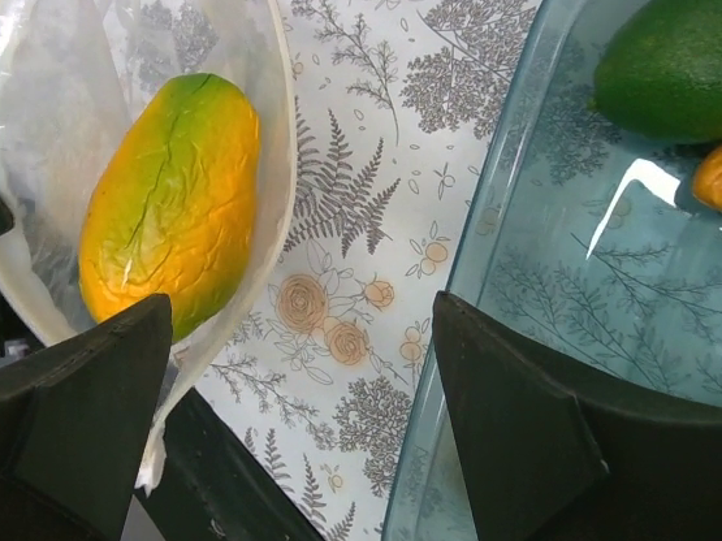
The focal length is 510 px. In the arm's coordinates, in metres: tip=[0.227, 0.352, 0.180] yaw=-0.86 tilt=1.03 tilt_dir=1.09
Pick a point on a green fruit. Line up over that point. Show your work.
Green fruit: at (660, 70)
Where the gripper would land: (460, 285)
Offset right in the picture ≈ 0.094 m
Offset up in the picture ≈ 0.085 m
Picture right, in the arm's axes = (cos(yaw), sin(yaw)) = (cos(-0.86), sin(-0.86)) = (0.652, -0.758)
Picture up, in the arm's axes = (-sin(yaw), cos(yaw)) = (0.758, 0.652)
Move = offset right * picture right + offset up * picture up = 0.094 * (0.652, -0.758) + 0.085 * (0.758, 0.652) = (0.126, -0.016) m
Goal = tip + move = (0.227, 0.352) + (0.126, -0.016) = (0.353, 0.336) m
Distance to move = sqrt(0.126^2 + (-0.016)^2) = 0.127 m
Lined up before the move (within 0.02 m)? 0.127 >= 0.02, so no
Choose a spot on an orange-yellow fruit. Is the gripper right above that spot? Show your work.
Orange-yellow fruit: at (168, 226)
Where the gripper would land: (460, 285)
Offset right in the picture ≈ -0.048 m
Offset up in the picture ≈ 0.024 m
Picture right, in the arm's axes = (cos(yaw), sin(yaw)) = (cos(-0.86), sin(-0.86)) = (0.652, -0.758)
Picture up, in the arm's axes = (-sin(yaw), cos(yaw)) = (0.758, 0.652)
Move = offset right * picture right + offset up * picture up = -0.048 * (0.652, -0.758) + 0.024 * (0.758, 0.652) = (-0.013, 0.052) m
Goal = tip + move = (0.227, 0.352) + (-0.013, 0.052) = (0.214, 0.404) m
Distance to move = sqrt((-0.013)^2 + 0.052^2) = 0.054 m
Lined up (within 0.02 m)? 0.054 >= 0.02, so no
